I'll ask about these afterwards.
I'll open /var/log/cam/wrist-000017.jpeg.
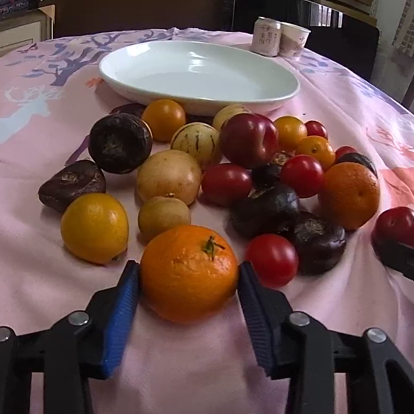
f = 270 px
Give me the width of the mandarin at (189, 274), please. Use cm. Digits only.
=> 4.2
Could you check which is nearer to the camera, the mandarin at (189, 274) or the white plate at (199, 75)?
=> mandarin
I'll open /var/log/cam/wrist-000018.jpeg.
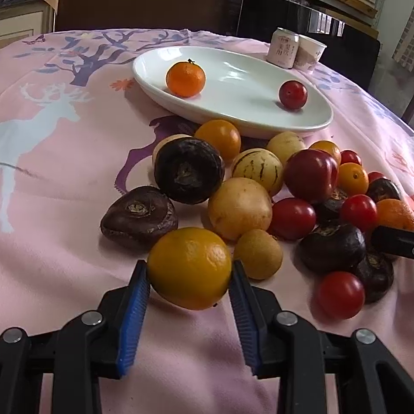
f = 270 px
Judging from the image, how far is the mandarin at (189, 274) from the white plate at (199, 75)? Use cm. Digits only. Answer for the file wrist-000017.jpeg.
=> 32.8
